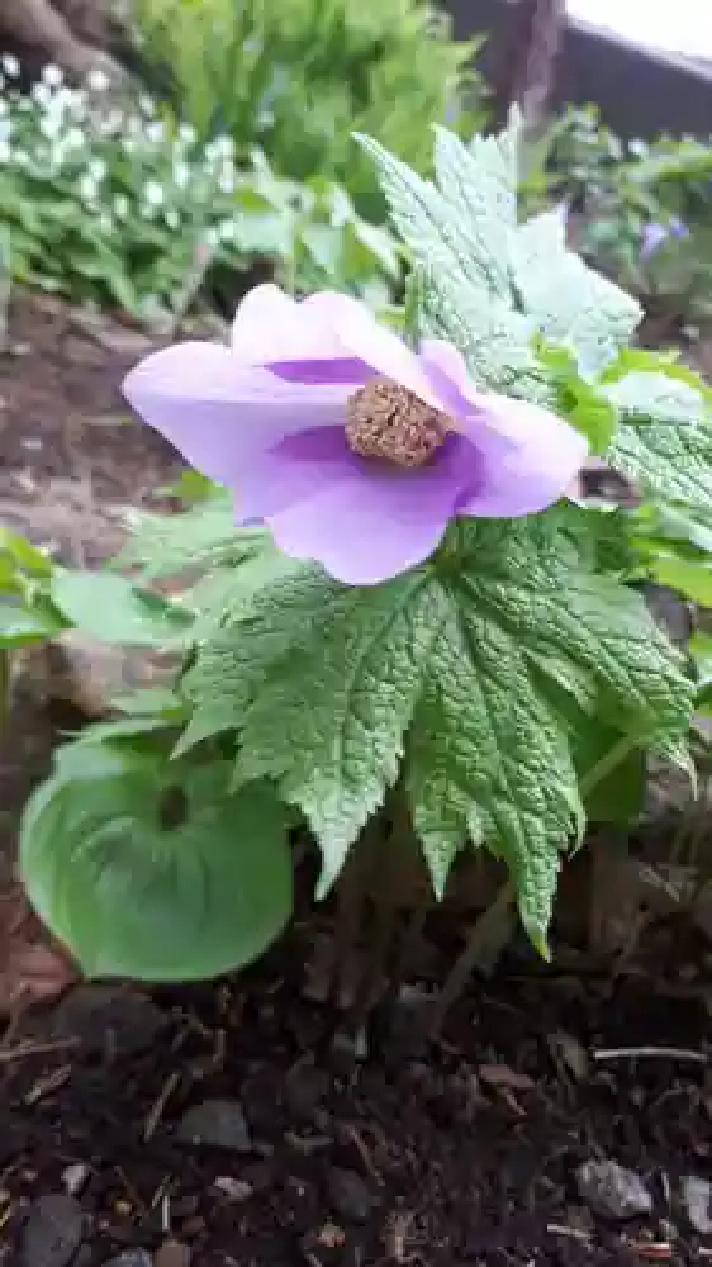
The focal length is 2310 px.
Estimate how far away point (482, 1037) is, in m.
0.461
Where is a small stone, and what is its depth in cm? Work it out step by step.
Location: (611, 1189)
Endpoints: (576, 1171), (649, 1209)
Apparent size = sqrt((649 - 576)^2 + (1209 - 1171)^2) = 82 px
Physical size: about 1.5 cm
Depth = focal length * physical size / apparent size = 2310 * 1.5 / 82 = 42.3 cm
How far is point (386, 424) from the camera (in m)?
0.351
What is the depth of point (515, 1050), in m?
0.460
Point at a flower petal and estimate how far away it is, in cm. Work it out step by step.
Location: (224, 406)
Endpoints: (125, 391), (340, 421)
Apparent size = sqrt((340 - 125)^2 + (421 - 391)^2) = 217 px
Physical size: about 3.4 cm
Depth = focal length * physical size / apparent size = 2310 * 3.4 / 217 = 36.2 cm
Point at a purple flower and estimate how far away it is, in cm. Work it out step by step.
Location: (348, 434)
Endpoints: (130, 373), (561, 490)
Apparent size = sqrt((561 - 130)^2 + (490 - 373)^2) = 447 px
Physical size: about 6.8 cm
Depth = focal length * physical size / apparent size = 2310 * 6.8 / 447 = 35.1 cm
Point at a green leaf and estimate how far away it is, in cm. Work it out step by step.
Location: (444, 695)
Endpoints: (196, 715), (682, 675)
Apparent size = sqrt((682 - 196)^2 + (715 - 675)^2) = 488 px
Physical size: about 7.6 cm
Depth = focal length * physical size / apparent size = 2310 * 7.6 / 488 = 36.0 cm
